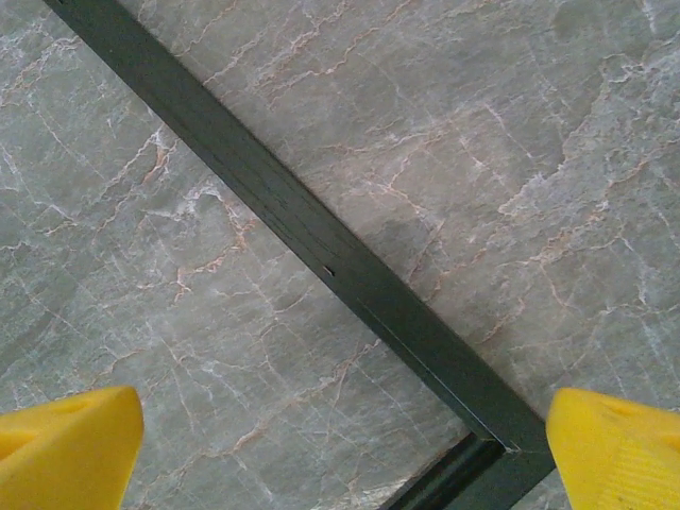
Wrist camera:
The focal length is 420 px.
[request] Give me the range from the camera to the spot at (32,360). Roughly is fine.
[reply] 7 in.
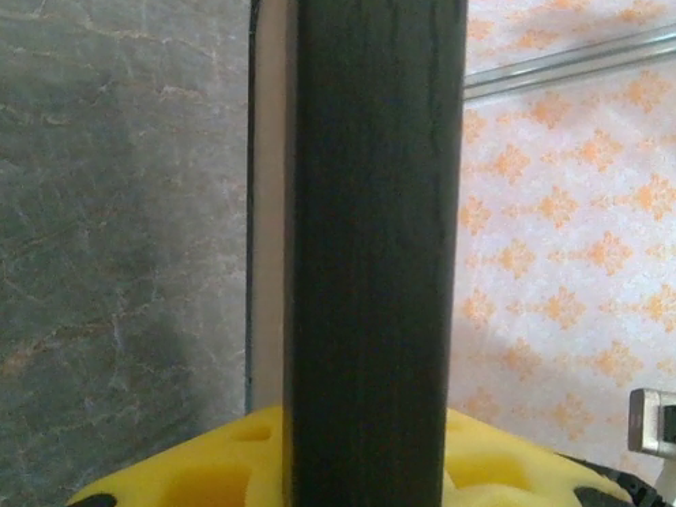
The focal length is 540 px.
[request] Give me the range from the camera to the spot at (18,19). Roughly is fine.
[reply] 12 in.
